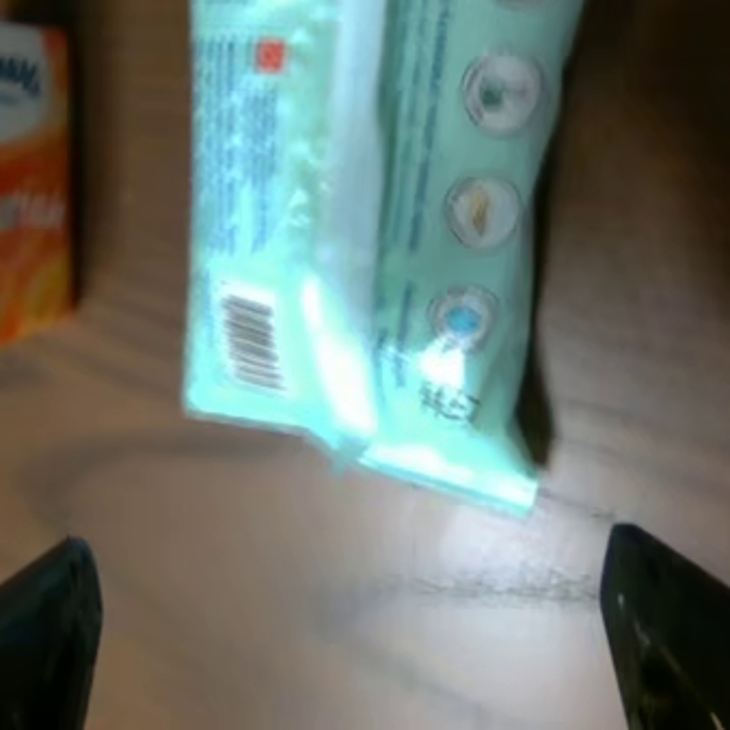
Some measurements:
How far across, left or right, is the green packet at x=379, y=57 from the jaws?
right 0.007 m

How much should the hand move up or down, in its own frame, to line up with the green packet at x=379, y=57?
up 0.065 m

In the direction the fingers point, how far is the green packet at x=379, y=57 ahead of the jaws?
about 0.051 m

